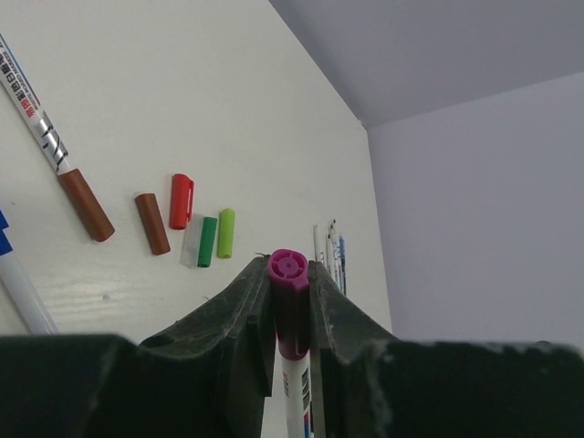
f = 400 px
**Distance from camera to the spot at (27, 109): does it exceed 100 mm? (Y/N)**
Y

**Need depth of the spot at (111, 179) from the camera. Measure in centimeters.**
I'd say 24.8 cm.

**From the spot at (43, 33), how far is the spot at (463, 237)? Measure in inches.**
The distance is about 30.9 in.

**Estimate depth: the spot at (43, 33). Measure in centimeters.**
Roughly 22.4 cm.

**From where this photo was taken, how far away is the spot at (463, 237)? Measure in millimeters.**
Depth: 814 mm.

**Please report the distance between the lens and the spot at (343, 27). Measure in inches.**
25.4 in, roughly.

